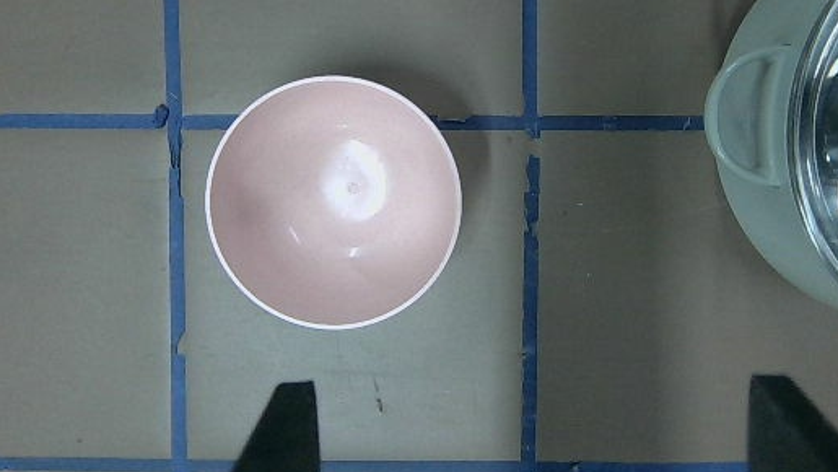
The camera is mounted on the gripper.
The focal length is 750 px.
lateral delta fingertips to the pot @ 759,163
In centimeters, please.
14.3 centimeters right, roughly.
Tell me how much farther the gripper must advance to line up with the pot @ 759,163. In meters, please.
About 0.246 meters along the axis.
